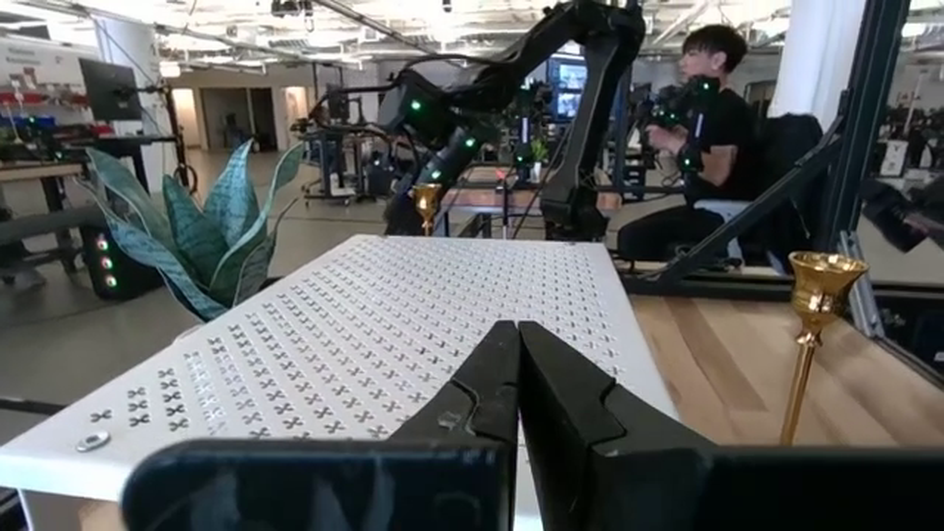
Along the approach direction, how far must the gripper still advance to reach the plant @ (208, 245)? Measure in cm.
approx. 28.5 cm
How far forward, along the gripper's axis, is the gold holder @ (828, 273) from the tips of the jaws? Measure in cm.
approx. 11.5 cm
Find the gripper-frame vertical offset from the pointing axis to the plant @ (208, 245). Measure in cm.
6.2 cm down
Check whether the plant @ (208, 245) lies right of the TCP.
no
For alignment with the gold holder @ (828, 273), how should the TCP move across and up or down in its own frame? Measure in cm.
15.8 cm right, 2.3 cm down
